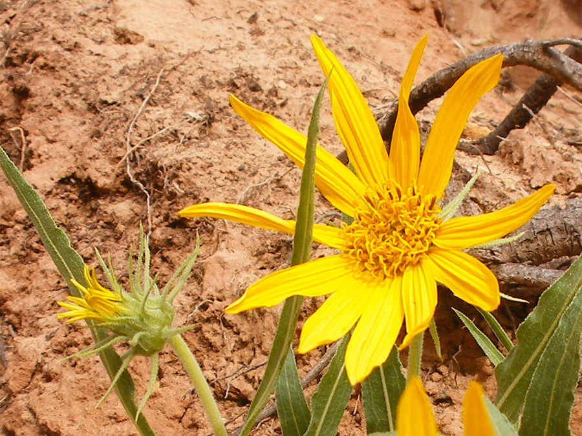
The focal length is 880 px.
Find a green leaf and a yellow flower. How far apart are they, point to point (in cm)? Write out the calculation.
Green leaf: pixel (482, 340), depth ≈ 20.5 cm
Yellow flower: pixel (383, 219), depth ≈ 19.7 cm
Offset in the image plane ≈ 3.7 cm
Depth offset = 20.5 - 19.7 = 0.8 cm
Straight-line distance = √(offset in the image plane² + depth offset²) = √(3.7² + 0.8²) = 3.8 cm
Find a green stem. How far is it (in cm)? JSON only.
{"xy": [415, 356], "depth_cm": 17.6}
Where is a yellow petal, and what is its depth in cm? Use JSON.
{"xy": [260, 221], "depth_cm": 18.8}
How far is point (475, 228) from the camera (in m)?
0.179
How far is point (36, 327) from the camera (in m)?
0.281
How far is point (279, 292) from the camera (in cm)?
17.8
